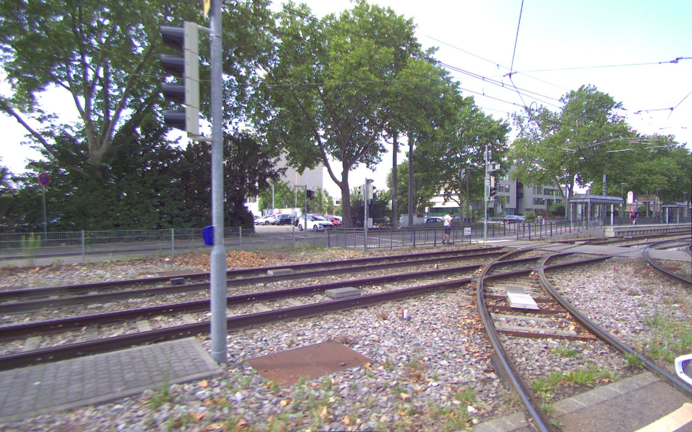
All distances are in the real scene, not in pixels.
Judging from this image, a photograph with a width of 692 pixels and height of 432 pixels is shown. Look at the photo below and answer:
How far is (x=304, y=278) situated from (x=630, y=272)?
8328mm

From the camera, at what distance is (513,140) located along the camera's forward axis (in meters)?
53.1

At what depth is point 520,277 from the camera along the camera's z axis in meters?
8.97

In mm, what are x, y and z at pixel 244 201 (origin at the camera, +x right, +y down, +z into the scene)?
(-7171, -1113, 24341)

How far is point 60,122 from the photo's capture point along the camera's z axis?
1795cm

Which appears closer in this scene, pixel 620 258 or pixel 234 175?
pixel 620 258

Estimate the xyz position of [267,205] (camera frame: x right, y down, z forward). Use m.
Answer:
(-15.55, -2.45, 68.33)

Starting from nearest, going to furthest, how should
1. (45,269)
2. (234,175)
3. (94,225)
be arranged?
(45,269)
(94,225)
(234,175)

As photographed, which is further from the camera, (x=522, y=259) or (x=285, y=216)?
(x=285, y=216)

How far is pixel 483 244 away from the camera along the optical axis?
16986 millimetres

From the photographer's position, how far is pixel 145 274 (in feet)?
32.2

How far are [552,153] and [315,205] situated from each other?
145 ft

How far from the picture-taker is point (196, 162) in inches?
872

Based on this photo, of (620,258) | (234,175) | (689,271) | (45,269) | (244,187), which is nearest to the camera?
(689,271)

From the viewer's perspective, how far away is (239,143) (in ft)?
74.8

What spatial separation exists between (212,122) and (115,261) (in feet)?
32.1

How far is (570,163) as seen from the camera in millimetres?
48421

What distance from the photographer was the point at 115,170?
64.4ft

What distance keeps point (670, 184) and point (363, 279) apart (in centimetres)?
9646

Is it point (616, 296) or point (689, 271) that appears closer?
point (616, 296)

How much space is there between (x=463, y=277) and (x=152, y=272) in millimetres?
8603

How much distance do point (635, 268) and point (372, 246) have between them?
8.62m

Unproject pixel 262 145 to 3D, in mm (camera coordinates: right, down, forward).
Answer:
(-6872, -5613, 28319)
